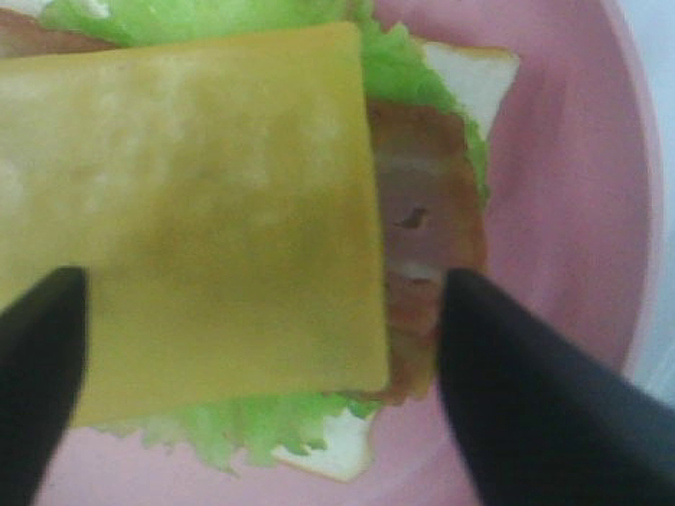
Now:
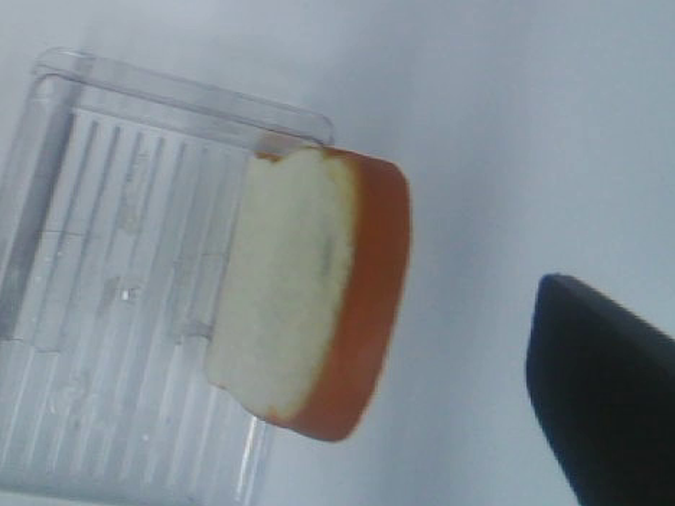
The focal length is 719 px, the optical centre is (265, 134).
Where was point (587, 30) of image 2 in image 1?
out of view
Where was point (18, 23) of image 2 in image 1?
out of view
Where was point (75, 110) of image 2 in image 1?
out of view
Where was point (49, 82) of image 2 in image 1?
out of view
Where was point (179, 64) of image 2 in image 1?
out of view
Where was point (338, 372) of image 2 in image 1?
out of view
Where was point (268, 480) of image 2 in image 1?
out of view
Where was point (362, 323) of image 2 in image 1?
out of view
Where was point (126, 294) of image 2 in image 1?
out of view
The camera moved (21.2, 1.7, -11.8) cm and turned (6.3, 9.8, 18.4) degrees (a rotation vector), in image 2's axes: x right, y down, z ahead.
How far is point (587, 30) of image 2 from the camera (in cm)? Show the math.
In image 1: out of view, so can't triangulate
Depth by eye ~ 41.6 cm
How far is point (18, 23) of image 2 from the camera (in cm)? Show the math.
In image 1: out of view, so can't triangulate
Depth by eye ~ 34.0 cm
